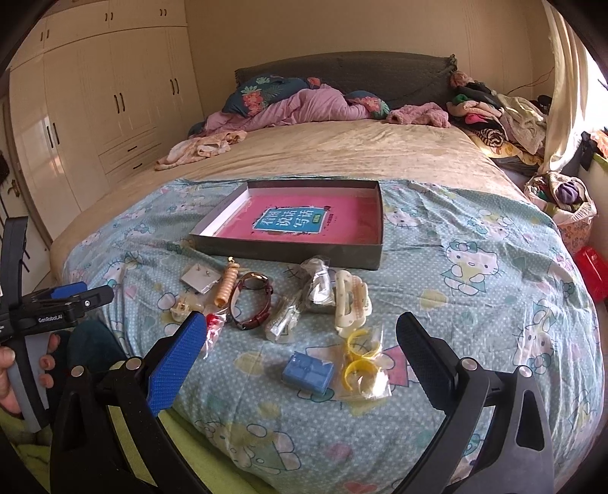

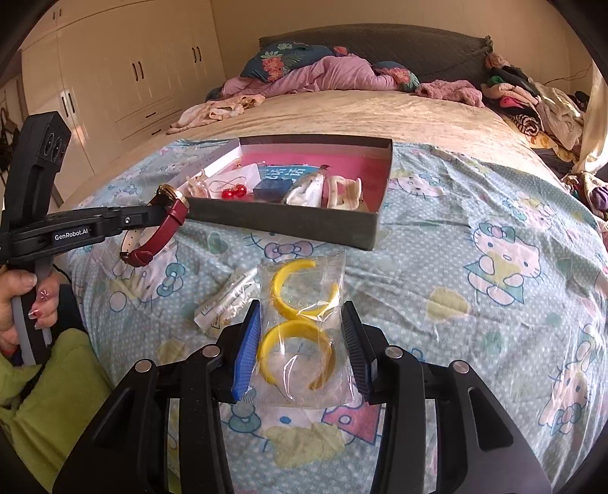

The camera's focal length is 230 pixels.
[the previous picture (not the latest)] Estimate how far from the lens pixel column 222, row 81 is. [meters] 2.16 meters.
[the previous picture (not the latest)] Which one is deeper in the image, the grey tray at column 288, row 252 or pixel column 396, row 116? Pixel column 396, row 116.
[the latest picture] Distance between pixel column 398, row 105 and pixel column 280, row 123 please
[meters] 0.50 meters.
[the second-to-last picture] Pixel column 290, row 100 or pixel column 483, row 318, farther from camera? Pixel column 290, row 100.
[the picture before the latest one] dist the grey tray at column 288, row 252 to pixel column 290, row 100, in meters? 1.49 meters.
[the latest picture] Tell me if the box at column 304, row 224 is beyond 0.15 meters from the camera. Yes.
